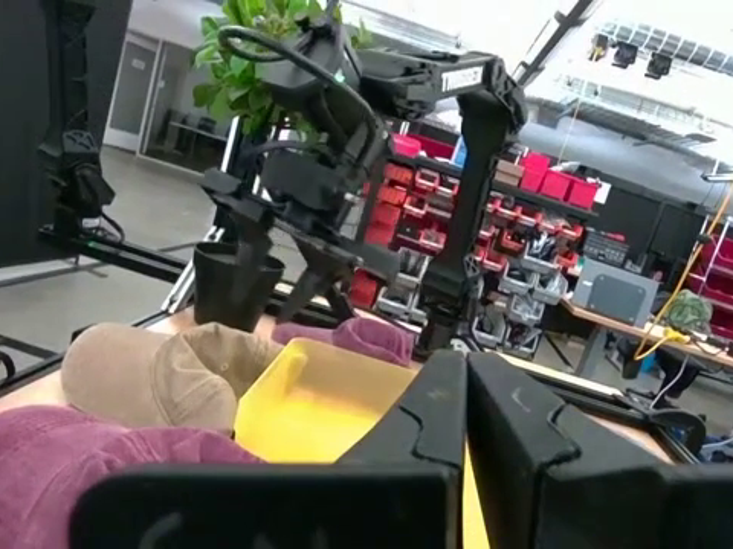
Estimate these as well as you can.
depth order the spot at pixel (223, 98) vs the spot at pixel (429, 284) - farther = The spot at pixel (429, 284)
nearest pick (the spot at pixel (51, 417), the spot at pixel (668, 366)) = The spot at pixel (51, 417)
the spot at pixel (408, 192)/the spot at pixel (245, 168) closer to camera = The spot at pixel (245, 168)
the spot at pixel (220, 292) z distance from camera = 64.1 centimetres
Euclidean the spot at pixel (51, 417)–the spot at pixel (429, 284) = 52.3 centimetres
